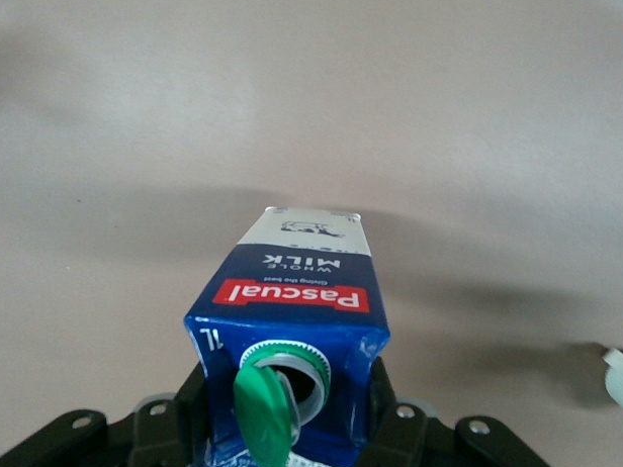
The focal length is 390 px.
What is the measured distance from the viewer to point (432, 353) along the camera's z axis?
46.9 cm

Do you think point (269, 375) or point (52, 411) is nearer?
point (269, 375)

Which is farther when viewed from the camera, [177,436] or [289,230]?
[289,230]

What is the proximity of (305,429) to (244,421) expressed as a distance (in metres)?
0.03

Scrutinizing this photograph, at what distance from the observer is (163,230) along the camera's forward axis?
0.45 meters

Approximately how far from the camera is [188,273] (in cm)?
45.7

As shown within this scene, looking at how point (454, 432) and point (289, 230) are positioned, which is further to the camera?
point (289, 230)

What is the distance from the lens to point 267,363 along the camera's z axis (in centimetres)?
12.1

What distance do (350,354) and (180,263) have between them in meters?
0.37

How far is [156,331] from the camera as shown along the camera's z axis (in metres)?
0.47

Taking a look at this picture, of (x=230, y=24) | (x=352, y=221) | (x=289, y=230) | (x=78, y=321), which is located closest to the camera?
(x=289, y=230)

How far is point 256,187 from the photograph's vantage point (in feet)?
1.42

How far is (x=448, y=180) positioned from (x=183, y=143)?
0.29m

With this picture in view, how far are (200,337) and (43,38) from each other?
1.429 feet

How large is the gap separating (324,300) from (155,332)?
40.0 centimetres

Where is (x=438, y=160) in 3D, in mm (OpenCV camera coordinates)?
(136, -79, 420)

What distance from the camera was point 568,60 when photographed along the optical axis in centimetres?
39.4

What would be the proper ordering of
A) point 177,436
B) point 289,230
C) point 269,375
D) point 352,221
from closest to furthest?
point 177,436
point 269,375
point 289,230
point 352,221

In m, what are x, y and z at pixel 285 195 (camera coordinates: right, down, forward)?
(-0.028, -0.042, 0.434)

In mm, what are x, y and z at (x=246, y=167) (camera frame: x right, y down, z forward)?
(-71, -72, 428)

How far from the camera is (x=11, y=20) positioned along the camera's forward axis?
15.86 inches

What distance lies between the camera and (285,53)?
40.2cm

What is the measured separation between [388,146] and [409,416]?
34.5 cm
